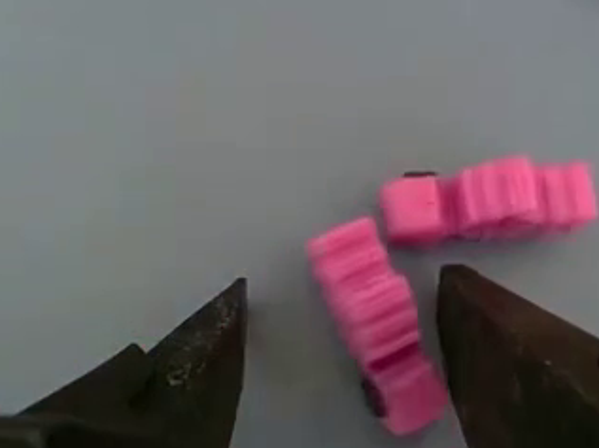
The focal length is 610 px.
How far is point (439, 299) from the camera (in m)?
0.102
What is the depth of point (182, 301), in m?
0.108
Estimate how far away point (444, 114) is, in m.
0.119
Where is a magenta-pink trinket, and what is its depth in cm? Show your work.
Pixel: (376, 316)
Endpoints: (337, 228), (427, 425)
Apparent span = sqrt((427 - 337)^2 + (425 - 228)^2) = 217 px
True span: about 3.4 cm
Distance = focal length * true span / apparent span = 610 * 3.4 / 217 = 9.6 cm
